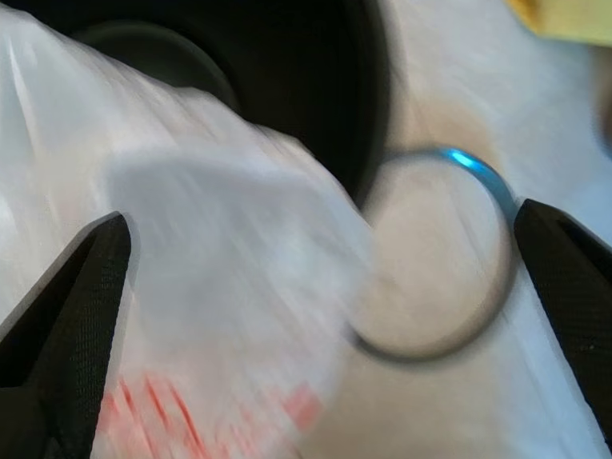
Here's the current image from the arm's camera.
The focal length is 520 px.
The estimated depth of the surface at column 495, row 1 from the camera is 60.6cm.
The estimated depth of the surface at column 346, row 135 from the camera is 31.0cm.
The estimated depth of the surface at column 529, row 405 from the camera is 68.4cm.
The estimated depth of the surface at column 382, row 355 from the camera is 60.3cm.
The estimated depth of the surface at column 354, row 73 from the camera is 29.6cm.
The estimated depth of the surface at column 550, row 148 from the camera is 65.3cm.
